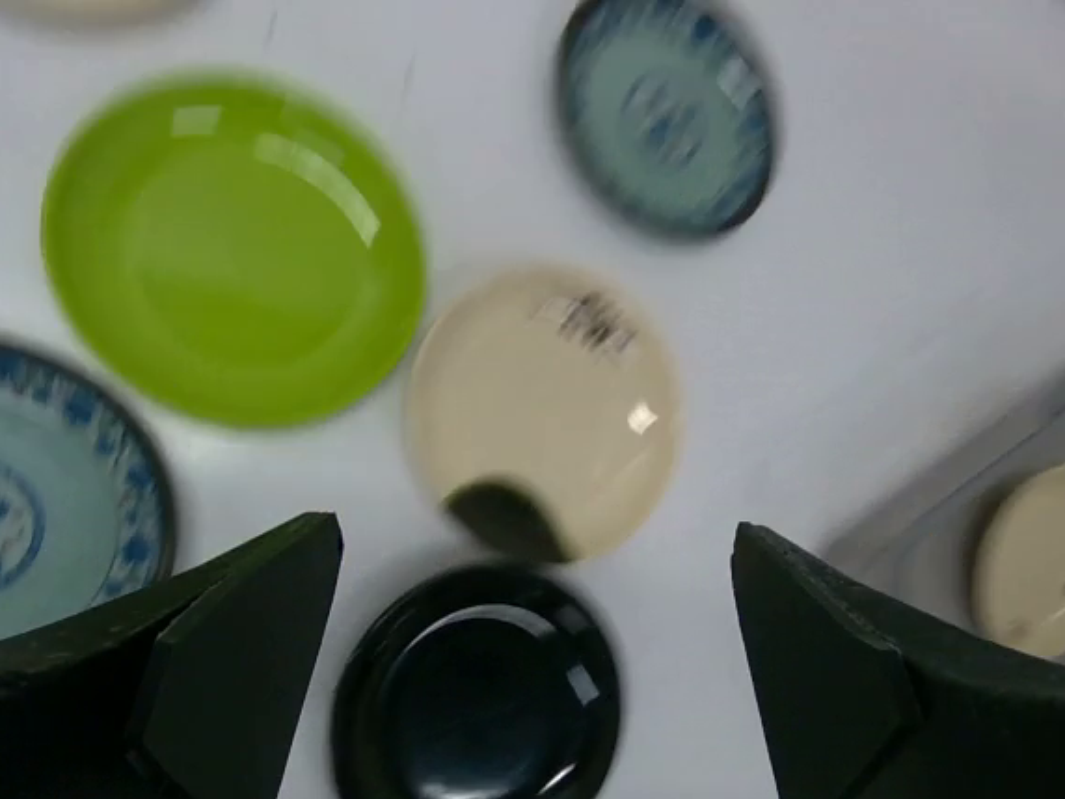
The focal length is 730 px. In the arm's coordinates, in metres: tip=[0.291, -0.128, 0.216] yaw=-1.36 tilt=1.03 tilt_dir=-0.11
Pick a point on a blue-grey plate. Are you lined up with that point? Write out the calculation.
Blue-grey plate: at (665, 120)
Spot straight below the gripper: (337, 516)
Gap right in the image ≈ 0.175 m
Gap up in the image ≈ 0.227 m
Image right, in the arm's axes = (cos(yaw), sin(yaw)) = (cos(-1.36), sin(-1.36)) = (0.209, -0.978)
Image up, in the arm's axes = (-sin(yaw), cos(yaw)) = (0.978, 0.209)
Move = gap right * image right + gap up * image up = 0.175 * (0.209, -0.978) + 0.227 * (0.978, 0.209) = (0.259, -0.124) m
Target = tip + move = (0.291, -0.128) + (0.259, -0.124) = (0.550, -0.252) m
Distance to move = sqrt(0.259^2 + (-0.124)^2) = 0.287 m
Lined up (within 0.02 m)? 0.287 >= 0.02, so no
